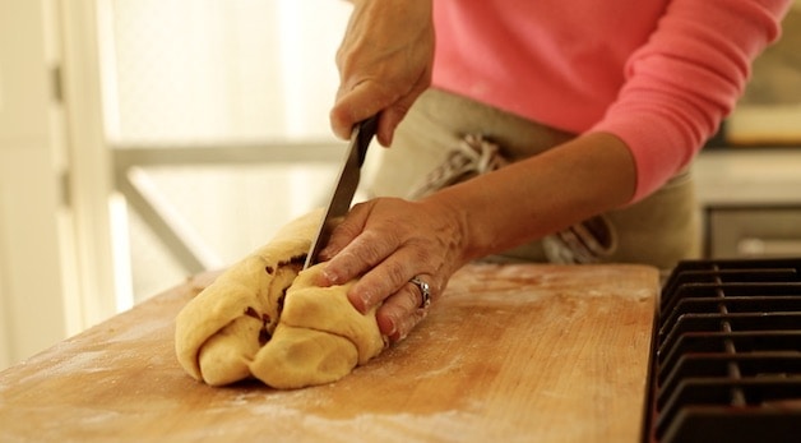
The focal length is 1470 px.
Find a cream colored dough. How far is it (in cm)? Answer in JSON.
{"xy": [274, 321], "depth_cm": 138.9}
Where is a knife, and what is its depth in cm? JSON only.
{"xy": [343, 185], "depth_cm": 150.0}
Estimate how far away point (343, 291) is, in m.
1.376
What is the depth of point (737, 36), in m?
1.681
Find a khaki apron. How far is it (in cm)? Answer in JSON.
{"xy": [513, 138], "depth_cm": 182.3}
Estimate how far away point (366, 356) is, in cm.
135.4
